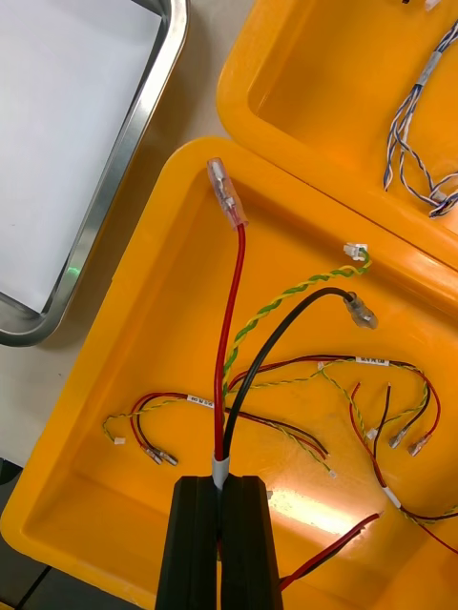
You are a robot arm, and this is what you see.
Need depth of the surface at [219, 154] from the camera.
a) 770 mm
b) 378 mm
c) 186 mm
c
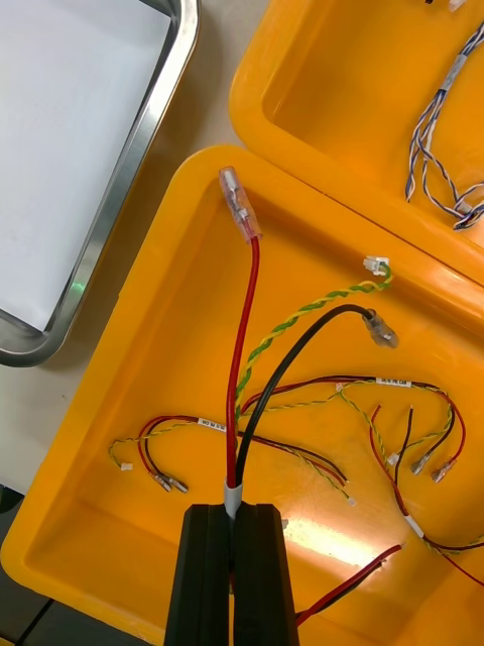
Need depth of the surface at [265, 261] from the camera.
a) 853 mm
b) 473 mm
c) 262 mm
c
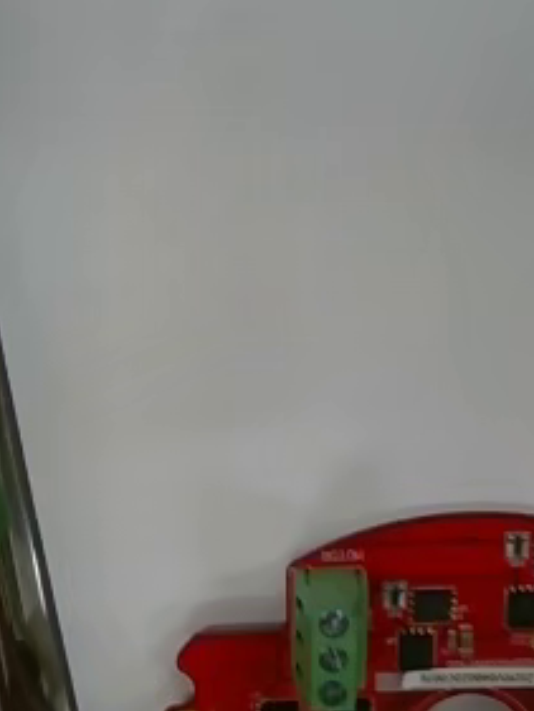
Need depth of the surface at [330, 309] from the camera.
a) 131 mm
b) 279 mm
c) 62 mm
a
